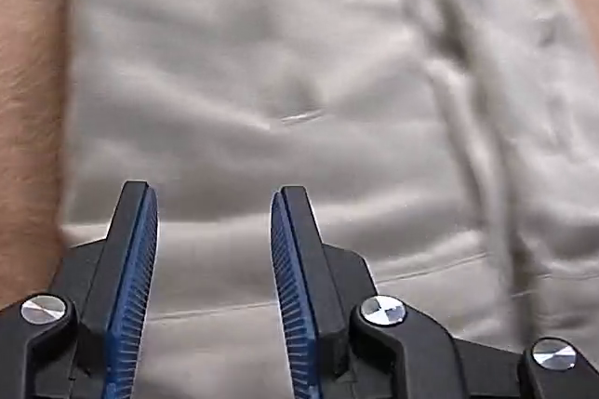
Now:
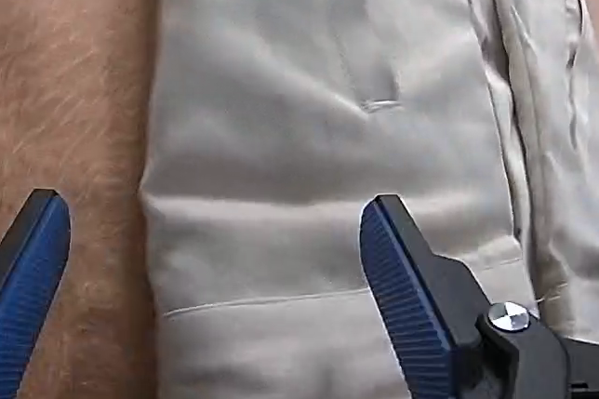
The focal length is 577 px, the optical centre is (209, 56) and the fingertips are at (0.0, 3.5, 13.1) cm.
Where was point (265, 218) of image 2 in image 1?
[176, 237]
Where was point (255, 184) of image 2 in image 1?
[164, 207]
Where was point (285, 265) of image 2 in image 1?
[198, 280]
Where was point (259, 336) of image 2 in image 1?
[172, 349]
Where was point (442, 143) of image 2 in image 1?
[376, 146]
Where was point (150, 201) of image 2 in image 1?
[68, 233]
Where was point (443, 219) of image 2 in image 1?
[381, 221]
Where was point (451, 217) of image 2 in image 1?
[391, 219]
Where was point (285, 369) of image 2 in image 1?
[201, 381]
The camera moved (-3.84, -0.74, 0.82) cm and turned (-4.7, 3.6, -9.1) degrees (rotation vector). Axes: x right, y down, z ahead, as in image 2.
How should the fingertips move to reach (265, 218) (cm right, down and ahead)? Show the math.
In image 1: (176, 237)
Lens distortion: small
Corrected for the turn = (176, 237) rotated by (4.7, -3.6, 9.1) degrees = (117, 177)
Disparity in x = 117 - 265 = -148 px
Pixels from centre = 117 - 209 = -92 px
Depth = (focal length * move right - pixels from centre * move ahead) / disparity = (577 * (-3.84) - (-92) * 0.82) / (-148) = (-2215.68 - (-75.44)) / (-148) = -2140.24 / (-148) = 14.5 cm
Right of the camera: about 1.5 cm
Down from the camera: about 4.2 cm
Offset = (right, down, depth) - fingertips = (1.5, 4.2, 14.5) - (0.0, 3.5, 13.1) = (1.5, 0.7, 1.4) cm
Would closing now pinch that exact spot? maybe
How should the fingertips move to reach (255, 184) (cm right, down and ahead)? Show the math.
In image 1: (164, 207)
Lens distortion: small
Corrected for the turn = (164, 207) rotated by (4.7, -3.6, 9.1) degrees = (109, 147)
Disparity in x = 109 - 255 = -146 px
Pixels from centre = 109 - 209 = -100 px
Depth = (focal length * move right - pixels from centre * move ahead) / disparity = (577 * (-3.84) - (-100) * 0.82) / (-146) = (-2215.68 - (-82)) / (-146) = -2133.68 / (-146) = 14.6 cm
Right of the camera = (x - centre x) * depth / focal length = (255 - 209) * 14.6 / 577 = 1.2 cm
Down from the camera = (y - centre y) * depth / focal length = (184 - 56) * 14.6 / 577 = 3.2 cm
Offset = (right, down, depth) - fingertips = (1.2, 3.2, 14.6) - (0.0, 3.5, 13.1) = (1.2, -0.3, 1.5) cm
Would closing now pinch that exact spot? no
